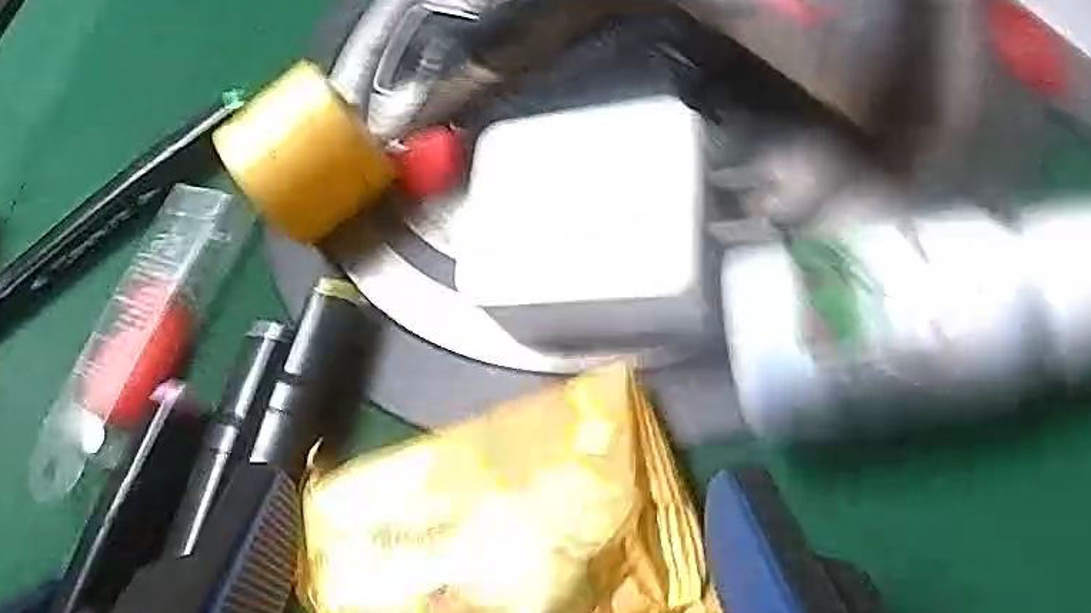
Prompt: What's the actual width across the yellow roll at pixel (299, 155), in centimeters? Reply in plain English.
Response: The yellow roll at pixel (299, 155) has a width of 3.5 cm.

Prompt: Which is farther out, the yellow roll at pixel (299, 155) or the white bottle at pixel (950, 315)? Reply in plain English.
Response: Between the yellow roll at pixel (299, 155) and the white bottle at pixel (950, 315), the one lying at greater depth is the yellow roll.

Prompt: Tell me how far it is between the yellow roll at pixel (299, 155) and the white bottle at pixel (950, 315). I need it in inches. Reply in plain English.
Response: As the crow flies, the yellow roll at pixel (299, 155) to the white bottle at pixel (950, 315) is 6.1 in.

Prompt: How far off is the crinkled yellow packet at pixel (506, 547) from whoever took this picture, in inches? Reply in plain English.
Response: From the viewpoint of this photo, the crinkled yellow packet at pixel (506, 547) is 5.7 in away.

